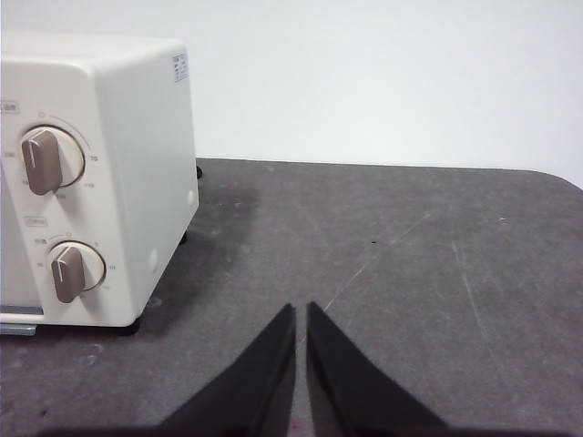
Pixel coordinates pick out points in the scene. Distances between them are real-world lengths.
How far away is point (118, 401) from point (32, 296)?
9.5 centimetres

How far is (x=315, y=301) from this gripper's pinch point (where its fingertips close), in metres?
0.253

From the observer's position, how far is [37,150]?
8.65 inches

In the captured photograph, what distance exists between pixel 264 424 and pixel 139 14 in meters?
0.692

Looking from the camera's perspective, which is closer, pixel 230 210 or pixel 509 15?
pixel 230 210

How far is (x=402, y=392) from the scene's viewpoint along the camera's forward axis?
0.247ft

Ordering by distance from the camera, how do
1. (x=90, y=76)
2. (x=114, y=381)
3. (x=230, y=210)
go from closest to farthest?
(x=90, y=76), (x=114, y=381), (x=230, y=210)

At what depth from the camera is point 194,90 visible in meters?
0.673

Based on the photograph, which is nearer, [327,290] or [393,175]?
[327,290]

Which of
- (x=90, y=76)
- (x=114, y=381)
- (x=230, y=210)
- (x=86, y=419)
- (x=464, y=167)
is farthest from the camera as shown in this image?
(x=464, y=167)

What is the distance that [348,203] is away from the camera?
0.574m

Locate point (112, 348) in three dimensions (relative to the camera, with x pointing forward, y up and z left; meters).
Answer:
(0.312, -0.099, 0.140)

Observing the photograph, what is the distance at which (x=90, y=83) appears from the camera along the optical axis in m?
0.220

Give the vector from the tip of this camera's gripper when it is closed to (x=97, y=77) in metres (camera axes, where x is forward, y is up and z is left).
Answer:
(0.100, 0.105, 0.110)

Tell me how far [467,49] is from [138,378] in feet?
2.096

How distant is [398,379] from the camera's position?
295 mm

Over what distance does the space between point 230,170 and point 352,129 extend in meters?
0.219

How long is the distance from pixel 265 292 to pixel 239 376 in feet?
0.992

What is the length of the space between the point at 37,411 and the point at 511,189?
653 mm

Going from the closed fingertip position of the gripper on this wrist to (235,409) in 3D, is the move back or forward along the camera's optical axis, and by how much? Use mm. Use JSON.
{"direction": "back", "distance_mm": 53}

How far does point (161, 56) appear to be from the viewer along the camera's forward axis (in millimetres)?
318

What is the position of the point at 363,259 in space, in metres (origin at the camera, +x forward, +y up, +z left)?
(0.439, -0.046, -0.069)

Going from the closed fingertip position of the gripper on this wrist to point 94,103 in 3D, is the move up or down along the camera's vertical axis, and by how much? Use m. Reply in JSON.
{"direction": "up", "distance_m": 0.092}

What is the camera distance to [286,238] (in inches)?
18.64

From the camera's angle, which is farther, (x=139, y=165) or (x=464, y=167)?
(x=464, y=167)

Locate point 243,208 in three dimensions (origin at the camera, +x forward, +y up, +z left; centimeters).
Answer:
(54.4, 1.2, 7.3)

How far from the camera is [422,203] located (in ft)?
1.909
